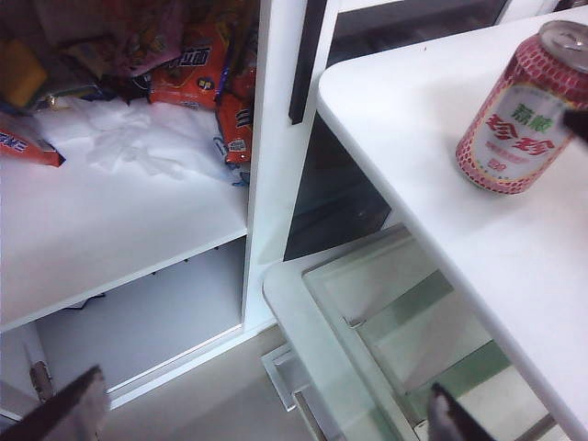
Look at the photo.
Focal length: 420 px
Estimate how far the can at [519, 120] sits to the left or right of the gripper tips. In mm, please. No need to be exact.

right 154 mm

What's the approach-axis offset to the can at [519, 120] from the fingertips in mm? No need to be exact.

217 mm

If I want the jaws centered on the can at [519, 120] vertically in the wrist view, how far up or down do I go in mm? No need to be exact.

up 2 mm

